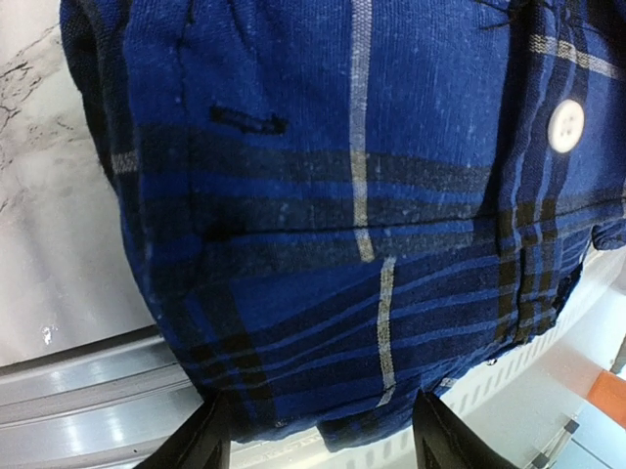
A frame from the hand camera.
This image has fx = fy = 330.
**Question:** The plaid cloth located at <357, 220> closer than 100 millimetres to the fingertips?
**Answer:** yes

